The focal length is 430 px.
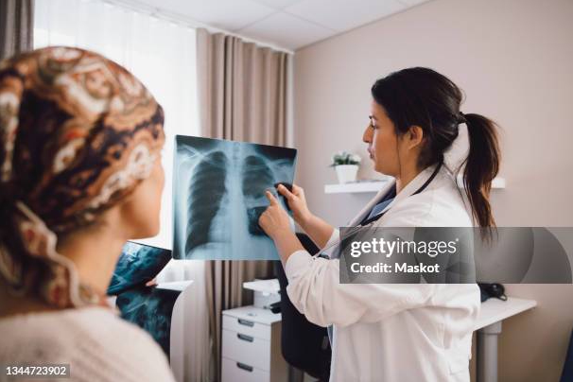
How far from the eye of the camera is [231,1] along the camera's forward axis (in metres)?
2.47

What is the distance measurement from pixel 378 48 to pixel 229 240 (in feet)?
6.45

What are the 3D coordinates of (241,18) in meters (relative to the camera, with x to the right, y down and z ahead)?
(-0.28, -1.08, 2.70)

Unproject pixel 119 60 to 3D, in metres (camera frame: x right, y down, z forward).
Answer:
(-0.93, -0.73, 2.41)

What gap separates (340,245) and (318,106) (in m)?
2.24

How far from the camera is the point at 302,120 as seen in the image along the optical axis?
128 inches

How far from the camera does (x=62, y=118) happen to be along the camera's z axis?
40 cm

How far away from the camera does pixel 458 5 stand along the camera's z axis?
2373mm

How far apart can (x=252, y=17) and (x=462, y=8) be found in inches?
48.2

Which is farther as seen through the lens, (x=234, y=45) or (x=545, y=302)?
(x=234, y=45)

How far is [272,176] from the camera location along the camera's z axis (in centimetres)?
132

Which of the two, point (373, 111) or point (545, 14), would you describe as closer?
point (373, 111)

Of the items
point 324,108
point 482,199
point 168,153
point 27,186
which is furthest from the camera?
point 324,108

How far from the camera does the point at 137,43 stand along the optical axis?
8.21 feet

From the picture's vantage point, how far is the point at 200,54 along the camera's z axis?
272cm

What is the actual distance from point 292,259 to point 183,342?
74.5 inches

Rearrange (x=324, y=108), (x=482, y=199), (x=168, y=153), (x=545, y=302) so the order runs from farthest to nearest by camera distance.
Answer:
(x=324, y=108), (x=168, y=153), (x=545, y=302), (x=482, y=199)

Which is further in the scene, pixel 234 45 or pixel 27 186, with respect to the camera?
pixel 234 45

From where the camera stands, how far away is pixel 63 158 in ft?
1.29

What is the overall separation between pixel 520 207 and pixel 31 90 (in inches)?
87.4

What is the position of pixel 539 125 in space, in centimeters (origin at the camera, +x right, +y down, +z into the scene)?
(121, -31, 206)

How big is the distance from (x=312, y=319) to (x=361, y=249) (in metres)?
0.19

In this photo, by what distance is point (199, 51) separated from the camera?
2.72m
